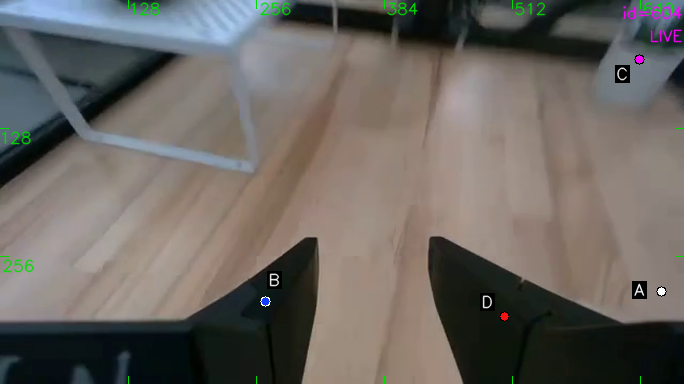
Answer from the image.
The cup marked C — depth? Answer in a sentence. Seen from the camera, the cup marked C lies at a depth of 41.5 centimeters.
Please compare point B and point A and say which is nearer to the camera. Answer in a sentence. Comparing point B and point A, the smaller distance from the camera belongs to point B.
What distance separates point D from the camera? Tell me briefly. The depth of point D is 6.5 centimeters.
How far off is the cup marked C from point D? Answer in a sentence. Going straight from point D to the cup marked C covers 51.5 centimeters.
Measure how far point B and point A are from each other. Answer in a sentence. Measured point to point, point B and point A are 33.9 centimeters apart.
